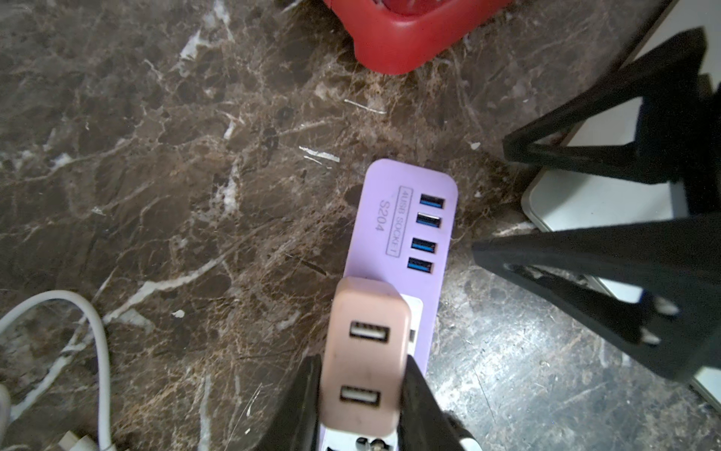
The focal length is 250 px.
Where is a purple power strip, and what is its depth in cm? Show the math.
Pixel: (362, 242)
Opposite edges: (347, 255), (443, 273)
Span in the image = sqrt((443 - 347)^2 + (273 - 255)^2) = 98 px
Physical span: about 4.9 cm
Distance = focal length * physical span / span in the image = 250 * 4.9 / 98 = 12.5 cm
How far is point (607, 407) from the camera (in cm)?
16.4
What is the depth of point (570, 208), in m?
0.158
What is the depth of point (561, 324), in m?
0.165
